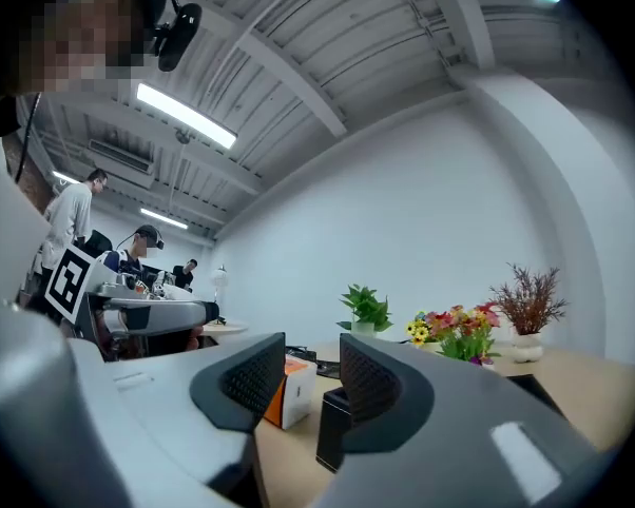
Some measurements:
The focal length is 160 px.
Question: How far away from the viewer does point column 331, row 246 sit?
Answer: 1.39 metres

Question: What's the depth of point column 353, row 293 in this frame?
Answer: 0.68 metres

Question: What is the Euclidean distance between point column 322, row 193 and point column 401, row 212?
Answer: 0.85 metres

Question: How far from the camera would you say point column 178, row 192 is?
Answer: 2.51 metres

